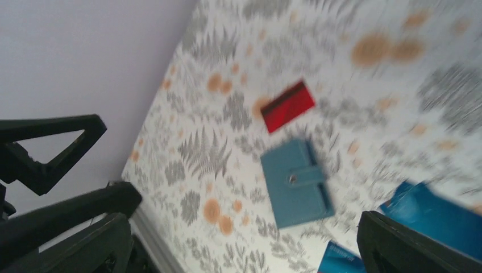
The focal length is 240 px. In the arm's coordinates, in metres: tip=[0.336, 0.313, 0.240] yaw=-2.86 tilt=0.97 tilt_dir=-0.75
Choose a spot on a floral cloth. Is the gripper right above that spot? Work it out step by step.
Floral cloth: at (383, 56)
Spot straight below the gripper: (376, 224)
Offset right in the picture ≈ 0.042 m
Offset up in the picture ≈ 0.196 m
Picture right, in the arm's axes = (cos(yaw), sin(yaw)) = (cos(-2.86), sin(-2.86)) = (-0.961, -0.278)
Picture up, in the arm's axes = (-sin(yaw), cos(yaw)) = (0.278, -0.961)
Move = offset right × picture right + offset up × picture up = 0.042 × (-0.961, -0.278) + 0.196 × (0.278, -0.961) = (0.014, -0.200) m
Target = tip + move = (0.336, 0.313) + (0.014, -0.200) = (0.350, 0.113) m
Distance to move = √(0.014² + (-0.200)²) = 0.200 m
Lined up (within 0.02 m)? 0.200 ≥ 0.02, so no
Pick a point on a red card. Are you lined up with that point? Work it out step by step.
Red card: at (295, 102)
Spot straight below the gripper: (376, 224)
Offset right in the picture ≈ -0.082 m
Offset up in the picture ≈ 0.175 m
Picture right, in the arm's axes = (cos(yaw), sin(yaw)) = (cos(-2.86), sin(-2.86)) = (-0.961, -0.278)
Picture up, in the arm's axes = (-sin(yaw), cos(yaw)) = (0.278, -0.961)
Move = offset right × picture right + offset up × picture up = -0.082 × (-0.961, -0.278) + 0.175 × (0.278, -0.961) = (0.127, -0.145) m
Target = tip + move = (0.336, 0.313) + (0.127, -0.145) = (0.463, 0.168) m
Distance to move = √(0.127² + (-0.145)²) = 0.193 m
Lined up (within 0.02 m)? 0.193 ≥ 0.02, so no
